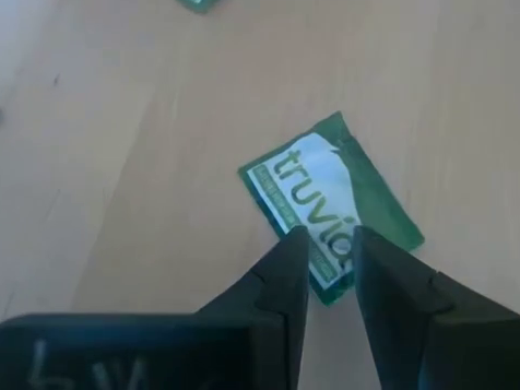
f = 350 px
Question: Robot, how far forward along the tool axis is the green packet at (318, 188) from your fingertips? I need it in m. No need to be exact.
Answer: Roughly 0.01 m.

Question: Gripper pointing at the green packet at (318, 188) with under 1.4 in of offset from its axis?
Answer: Yes.

